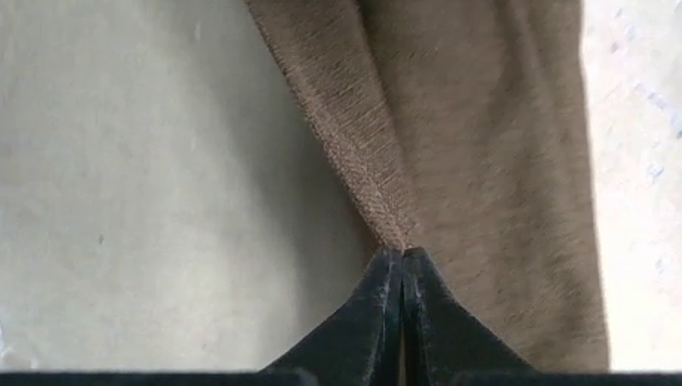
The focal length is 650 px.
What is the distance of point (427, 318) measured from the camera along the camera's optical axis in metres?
0.097

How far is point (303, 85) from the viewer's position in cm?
15.4

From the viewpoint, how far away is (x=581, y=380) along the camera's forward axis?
3.3cm

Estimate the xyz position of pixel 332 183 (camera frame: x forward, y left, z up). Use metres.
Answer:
(0.197, 0.002, 0.003)

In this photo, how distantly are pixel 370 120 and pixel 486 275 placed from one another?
0.187ft

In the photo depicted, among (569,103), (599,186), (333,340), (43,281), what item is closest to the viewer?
(333,340)

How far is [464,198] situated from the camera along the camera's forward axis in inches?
7.18

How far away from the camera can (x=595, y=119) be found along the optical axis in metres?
0.224

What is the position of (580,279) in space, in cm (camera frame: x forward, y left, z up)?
(18.9, -7.3, -2.6)

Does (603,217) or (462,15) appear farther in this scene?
(603,217)

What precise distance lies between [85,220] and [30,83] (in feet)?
0.123

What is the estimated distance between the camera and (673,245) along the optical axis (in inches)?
9.23

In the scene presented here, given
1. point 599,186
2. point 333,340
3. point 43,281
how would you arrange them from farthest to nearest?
point 599,186 → point 43,281 → point 333,340

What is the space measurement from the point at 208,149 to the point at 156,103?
0.060 ft

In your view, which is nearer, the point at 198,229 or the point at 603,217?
the point at 198,229

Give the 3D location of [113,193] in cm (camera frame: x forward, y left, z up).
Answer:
(17.9, 6.0, 0.0)

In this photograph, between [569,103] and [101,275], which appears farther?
[569,103]

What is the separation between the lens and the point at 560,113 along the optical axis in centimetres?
19.9

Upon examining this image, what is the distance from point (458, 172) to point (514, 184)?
18 millimetres

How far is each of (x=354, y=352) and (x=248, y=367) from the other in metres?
0.111

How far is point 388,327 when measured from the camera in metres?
0.096

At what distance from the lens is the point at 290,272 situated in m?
0.193

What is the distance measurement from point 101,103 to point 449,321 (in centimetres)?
12.2
